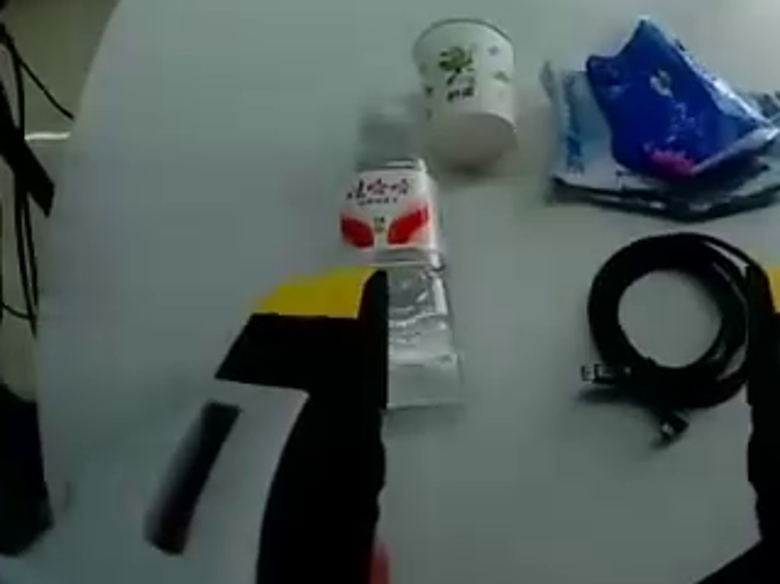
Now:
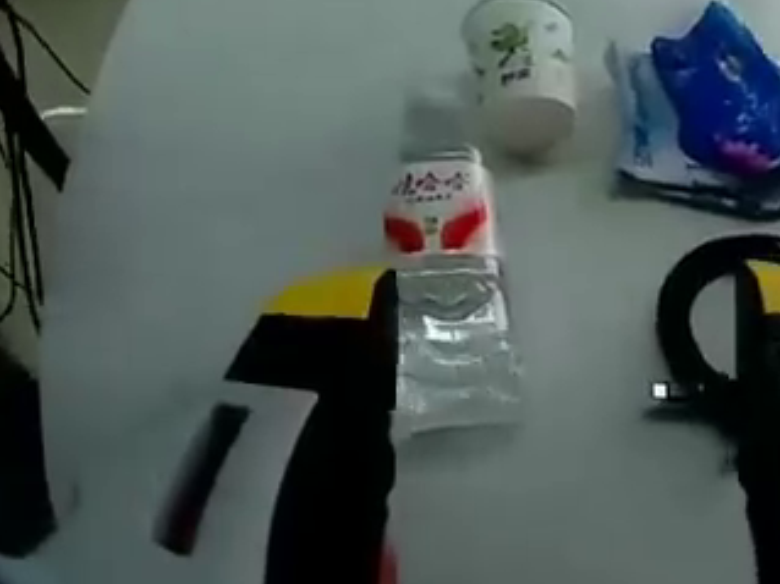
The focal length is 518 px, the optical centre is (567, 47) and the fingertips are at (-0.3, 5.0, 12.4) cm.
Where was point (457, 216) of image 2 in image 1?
[403, 216]
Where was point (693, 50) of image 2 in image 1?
[625, 67]
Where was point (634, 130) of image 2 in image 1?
[567, 141]
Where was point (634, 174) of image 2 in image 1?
[567, 180]
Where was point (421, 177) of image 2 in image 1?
[371, 183]
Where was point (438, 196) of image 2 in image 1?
[386, 199]
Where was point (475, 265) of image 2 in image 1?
[418, 258]
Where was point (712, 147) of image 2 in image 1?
[642, 155]
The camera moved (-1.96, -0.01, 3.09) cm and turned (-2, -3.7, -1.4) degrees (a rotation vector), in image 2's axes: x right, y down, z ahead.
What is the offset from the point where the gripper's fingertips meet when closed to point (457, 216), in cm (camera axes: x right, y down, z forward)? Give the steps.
Same point in image 1: (403, 216)
Lens distortion: too large to triangulate
Estimated depth ≈ 19.6 cm
Right of the camera ≈ -4.4 cm
Down from the camera ≈ 6.8 cm
Offset = (right, down, depth) - fingertips = (-4.4, 6.8, 19.6) - (-0.3, 5.0, 12.4) = (-4.1, 1.8, 7.2) cm
Is that point where the fingertips would close? no
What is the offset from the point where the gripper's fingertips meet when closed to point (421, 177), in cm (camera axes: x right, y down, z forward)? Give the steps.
Same point in image 1: (371, 183)
Lens distortion: too large to triangulate
Estimated depth ≈ 21.1 cm
Right of the camera ≈ -6.3 cm
Down from the camera ≈ 5.6 cm
Offset = (right, down, depth) - fingertips = (-6.3, 5.6, 21.1) - (-0.3, 5.0, 12.4) = (-6.0, 0.6, 8.7) cm
Is that point where the fingertips would close? no
